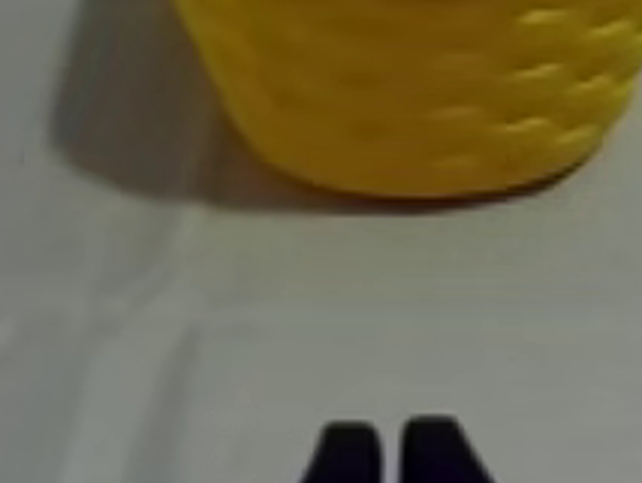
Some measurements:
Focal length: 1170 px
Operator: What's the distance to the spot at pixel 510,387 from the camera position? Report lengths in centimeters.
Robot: around 34.8 centimeters
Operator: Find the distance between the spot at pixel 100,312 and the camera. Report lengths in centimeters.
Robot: around 38.3 centimeters
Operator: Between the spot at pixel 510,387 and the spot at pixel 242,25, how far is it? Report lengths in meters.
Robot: around 0.136 meters
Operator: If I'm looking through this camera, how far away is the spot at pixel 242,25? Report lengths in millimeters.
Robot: around 349 millimeters
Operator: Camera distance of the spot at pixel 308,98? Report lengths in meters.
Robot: around 0.364 meters
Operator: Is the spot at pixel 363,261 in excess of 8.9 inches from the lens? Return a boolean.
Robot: true
